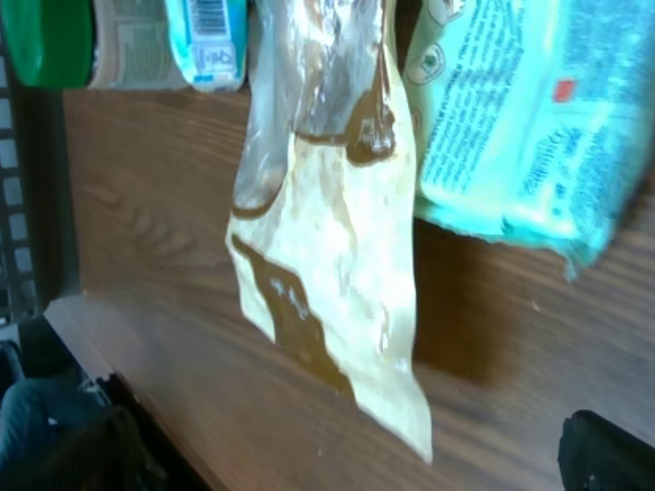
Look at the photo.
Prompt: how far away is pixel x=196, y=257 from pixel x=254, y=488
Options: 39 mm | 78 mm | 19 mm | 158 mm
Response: 158 mm

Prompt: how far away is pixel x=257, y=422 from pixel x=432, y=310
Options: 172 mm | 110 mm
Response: 172 mm

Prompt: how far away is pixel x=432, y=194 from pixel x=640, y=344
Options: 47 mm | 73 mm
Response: 73 mm

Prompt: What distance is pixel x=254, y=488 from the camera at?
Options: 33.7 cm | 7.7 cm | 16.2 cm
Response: 33.7 cm

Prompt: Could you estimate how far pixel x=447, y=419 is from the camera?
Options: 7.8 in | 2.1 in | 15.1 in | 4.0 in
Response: 7.8 in

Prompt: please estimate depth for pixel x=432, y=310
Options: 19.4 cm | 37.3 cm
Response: 19.4 cm

